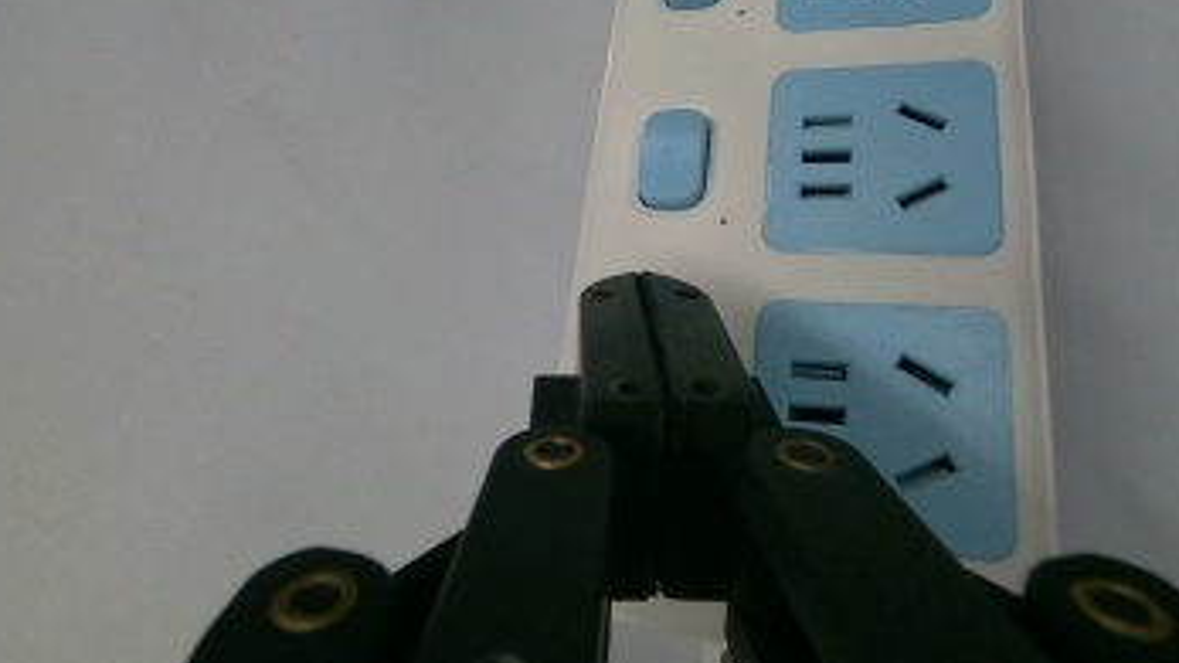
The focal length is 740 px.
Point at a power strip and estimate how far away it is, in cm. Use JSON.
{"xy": [810, 175], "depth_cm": 11.9}
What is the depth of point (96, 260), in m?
0.21
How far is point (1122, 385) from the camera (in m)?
0.12
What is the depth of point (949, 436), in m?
0.10
